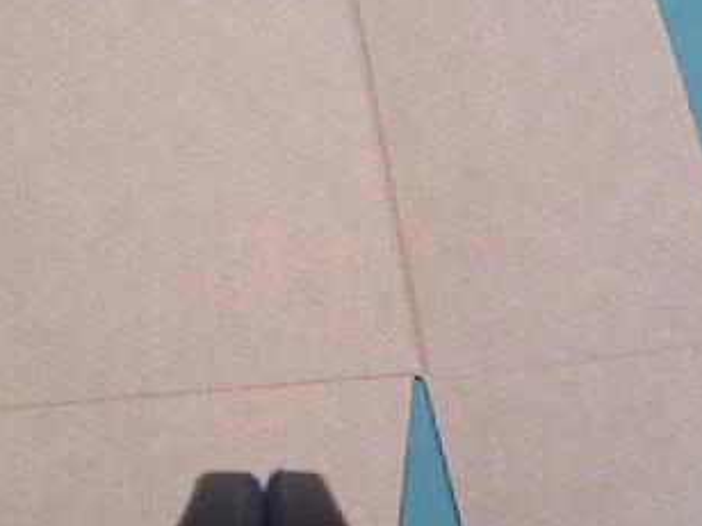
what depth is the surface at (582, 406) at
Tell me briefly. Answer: Somewhere near 13.1in.
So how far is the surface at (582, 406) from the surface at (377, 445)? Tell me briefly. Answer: It comes to 2.4in.
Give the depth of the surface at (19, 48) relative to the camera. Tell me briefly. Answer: Close to 14.5in.
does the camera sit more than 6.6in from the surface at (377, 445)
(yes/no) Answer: yes
